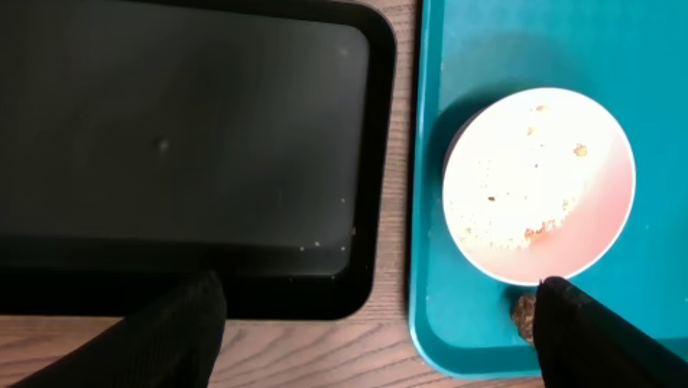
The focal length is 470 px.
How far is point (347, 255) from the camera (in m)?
0.315
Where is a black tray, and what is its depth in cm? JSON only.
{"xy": [153, 128], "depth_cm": 28.6}
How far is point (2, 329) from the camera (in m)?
0.292
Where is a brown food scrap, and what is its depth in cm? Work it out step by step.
Location: (522, 309)
Edge pixels: (521, 335), (524, 294)
Size in pixels = sqrt((524 - 521)**2 + (335 - 294)**2) = 41 px
True size ~ 2.8 cm
Distance = focal length * true size / size in pixels = 470 * 2.8 / 41 = 32.1 cm
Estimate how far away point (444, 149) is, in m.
0.315
